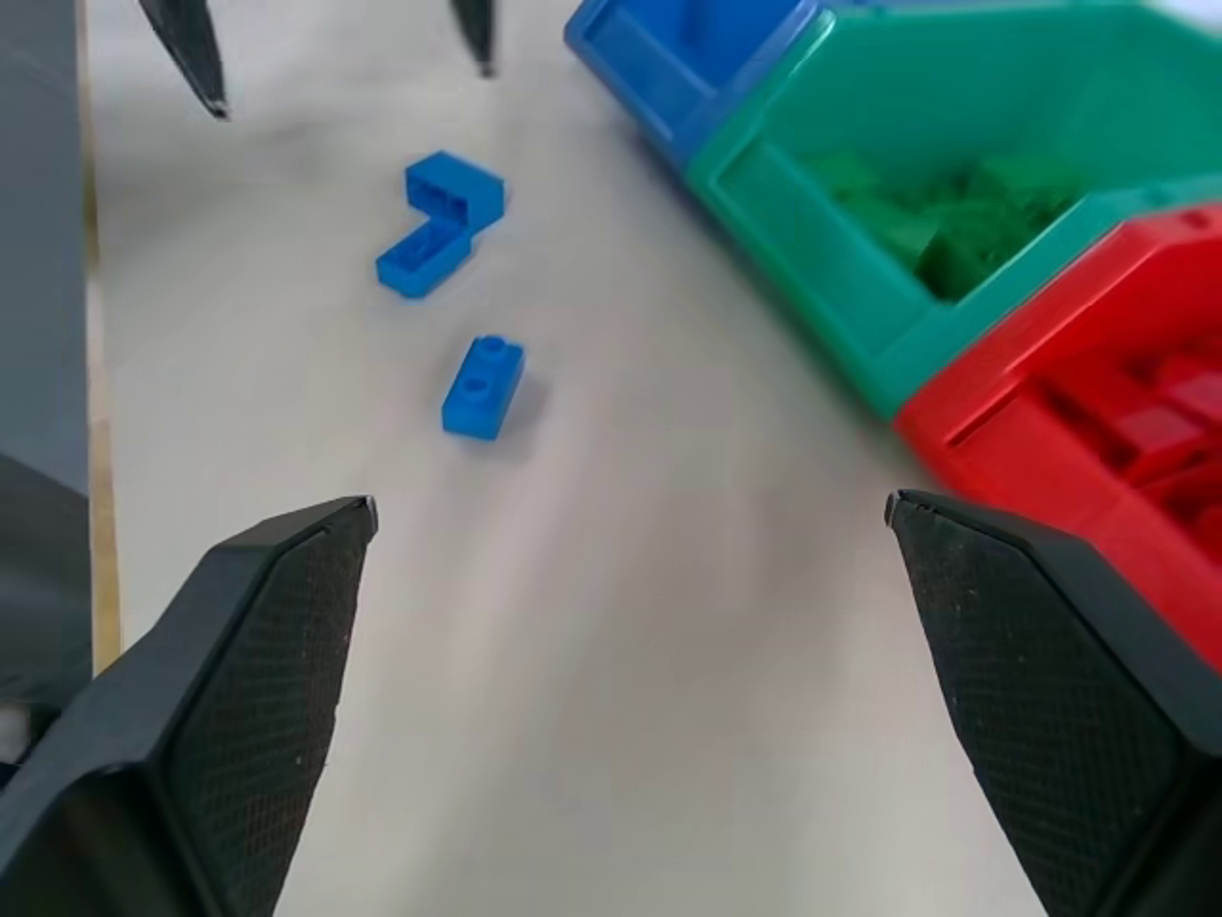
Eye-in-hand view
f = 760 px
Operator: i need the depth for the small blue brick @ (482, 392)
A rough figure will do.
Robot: 21 cm
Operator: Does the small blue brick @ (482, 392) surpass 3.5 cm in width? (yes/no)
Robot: no
